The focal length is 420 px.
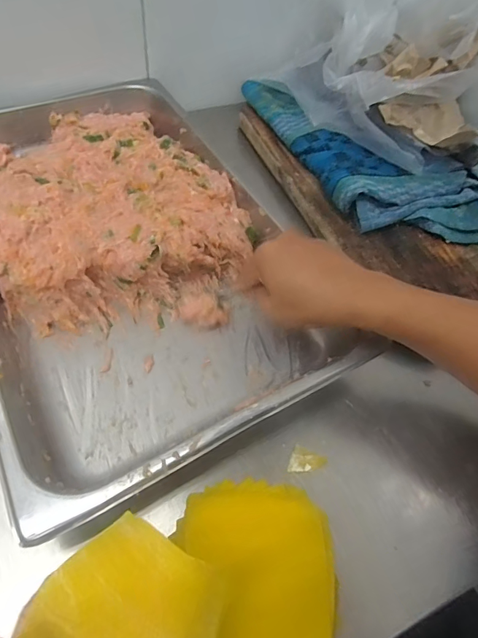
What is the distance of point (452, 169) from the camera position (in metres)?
0.522

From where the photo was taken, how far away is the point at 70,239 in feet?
1.328

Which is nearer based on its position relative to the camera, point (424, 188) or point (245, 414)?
point (245, 414)

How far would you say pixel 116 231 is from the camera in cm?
41.8

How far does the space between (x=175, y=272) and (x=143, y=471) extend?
0.720 ft

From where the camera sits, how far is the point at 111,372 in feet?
1.323

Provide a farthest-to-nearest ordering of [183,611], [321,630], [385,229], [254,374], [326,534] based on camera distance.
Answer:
[385,229], [254,374], [326,534], [321,630], [183,611]

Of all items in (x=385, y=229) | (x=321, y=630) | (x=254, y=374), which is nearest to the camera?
(x=321, y=630)

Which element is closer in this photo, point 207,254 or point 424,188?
point 207,254

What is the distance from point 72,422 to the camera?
371mm

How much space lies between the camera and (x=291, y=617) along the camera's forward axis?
0.956 feet

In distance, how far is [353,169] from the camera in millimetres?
495

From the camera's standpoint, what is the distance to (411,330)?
31.6cm

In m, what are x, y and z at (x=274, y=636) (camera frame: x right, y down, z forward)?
(0.023, 0.206, 0.285)

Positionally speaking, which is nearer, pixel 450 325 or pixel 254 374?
pixel 450 325

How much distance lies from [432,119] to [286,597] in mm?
553

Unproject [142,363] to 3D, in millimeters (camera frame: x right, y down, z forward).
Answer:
(-94, 43, 411)

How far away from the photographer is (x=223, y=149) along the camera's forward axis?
80.4cm

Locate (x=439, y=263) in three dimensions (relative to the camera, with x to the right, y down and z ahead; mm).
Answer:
(227, -64, 476)

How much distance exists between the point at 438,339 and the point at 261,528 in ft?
0.626

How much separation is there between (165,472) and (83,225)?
25.6 cm

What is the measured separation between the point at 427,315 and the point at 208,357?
8.12 inches

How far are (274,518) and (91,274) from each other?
0.927ft
